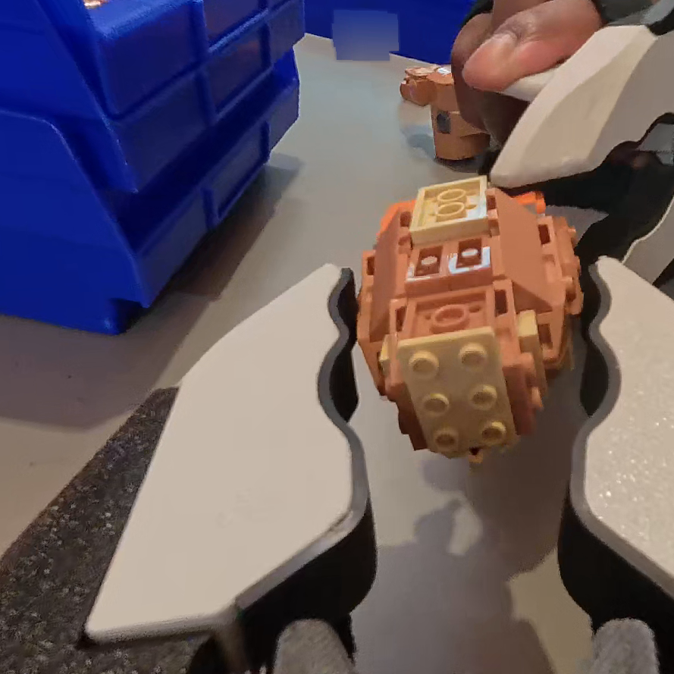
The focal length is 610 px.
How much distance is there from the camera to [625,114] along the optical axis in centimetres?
13.7

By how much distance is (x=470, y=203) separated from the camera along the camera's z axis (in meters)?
0.123

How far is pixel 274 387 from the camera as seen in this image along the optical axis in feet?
0.314

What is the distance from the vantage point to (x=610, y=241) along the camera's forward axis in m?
0.169

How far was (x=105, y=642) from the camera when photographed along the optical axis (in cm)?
6.8

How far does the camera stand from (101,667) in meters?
0.065

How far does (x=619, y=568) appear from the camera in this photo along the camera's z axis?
64mm

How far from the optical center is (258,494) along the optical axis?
0.261 ft

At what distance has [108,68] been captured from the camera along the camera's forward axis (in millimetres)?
197
